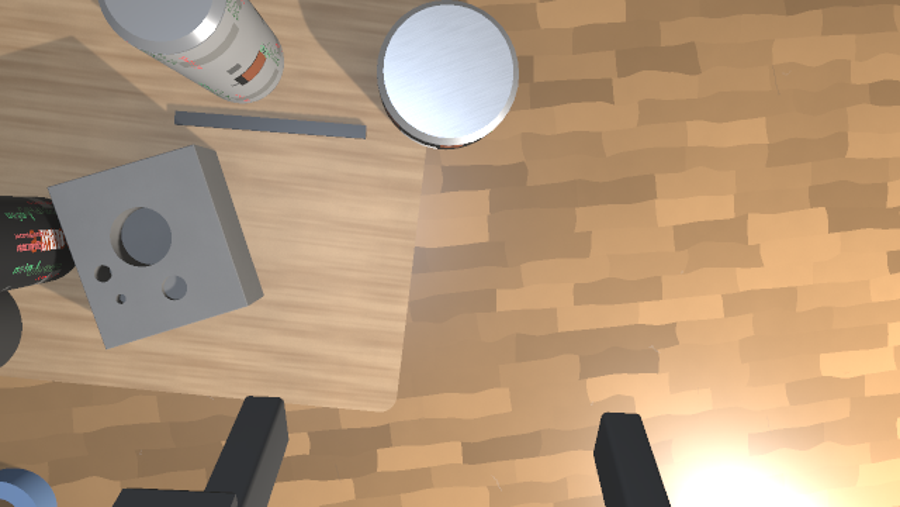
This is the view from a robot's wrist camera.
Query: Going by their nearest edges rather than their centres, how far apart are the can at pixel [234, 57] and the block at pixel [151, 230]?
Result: approximately 3.2 centimeters
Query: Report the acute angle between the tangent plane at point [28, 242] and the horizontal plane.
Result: approximately 90°
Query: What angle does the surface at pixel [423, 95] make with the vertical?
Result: approximately 90°
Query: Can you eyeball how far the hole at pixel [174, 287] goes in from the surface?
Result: approximately 0.4 centimeters
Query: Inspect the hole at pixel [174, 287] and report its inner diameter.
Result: approximately 1.4 centimeters
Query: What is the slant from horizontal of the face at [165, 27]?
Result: approximately 0°
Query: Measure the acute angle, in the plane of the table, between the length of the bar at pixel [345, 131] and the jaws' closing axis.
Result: approximately 1°
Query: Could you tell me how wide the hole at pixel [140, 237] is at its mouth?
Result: approximately 3.4 centimeters
